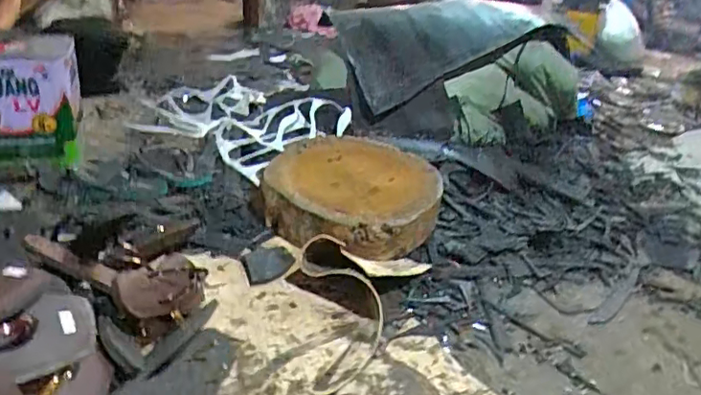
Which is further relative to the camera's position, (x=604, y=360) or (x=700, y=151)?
(x=700, y=151)

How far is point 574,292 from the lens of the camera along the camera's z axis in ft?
3.547

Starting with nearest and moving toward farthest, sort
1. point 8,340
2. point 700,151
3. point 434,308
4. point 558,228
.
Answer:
point 8,340, point 434,308, point 558,228, point 700,151

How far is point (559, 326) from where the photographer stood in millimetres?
989

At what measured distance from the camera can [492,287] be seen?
1.062 meters

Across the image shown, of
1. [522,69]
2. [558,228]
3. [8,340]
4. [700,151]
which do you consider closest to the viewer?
[8,340]

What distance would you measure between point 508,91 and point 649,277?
0.630 meters

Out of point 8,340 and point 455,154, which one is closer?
point 8,340

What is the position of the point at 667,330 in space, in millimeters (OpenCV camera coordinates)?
(538, 226, 1004)

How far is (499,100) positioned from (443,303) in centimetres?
75.3

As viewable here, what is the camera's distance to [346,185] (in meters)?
1.294

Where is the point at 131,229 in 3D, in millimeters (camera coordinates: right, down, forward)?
(-409, 60, 1101)

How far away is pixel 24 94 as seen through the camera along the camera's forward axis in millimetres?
1241

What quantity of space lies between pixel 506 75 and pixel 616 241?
540mm

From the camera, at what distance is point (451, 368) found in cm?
86.6

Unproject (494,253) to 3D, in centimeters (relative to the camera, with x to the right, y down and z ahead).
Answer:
(28.1, 10.9, 115.1)

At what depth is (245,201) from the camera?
45.84 inches

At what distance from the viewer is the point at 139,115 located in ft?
5.758

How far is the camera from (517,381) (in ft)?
2.833

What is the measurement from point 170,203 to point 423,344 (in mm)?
630

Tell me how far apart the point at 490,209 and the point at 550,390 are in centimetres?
50.6

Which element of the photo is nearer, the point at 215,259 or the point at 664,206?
the point at 215,259

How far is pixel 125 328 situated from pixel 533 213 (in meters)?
0.875
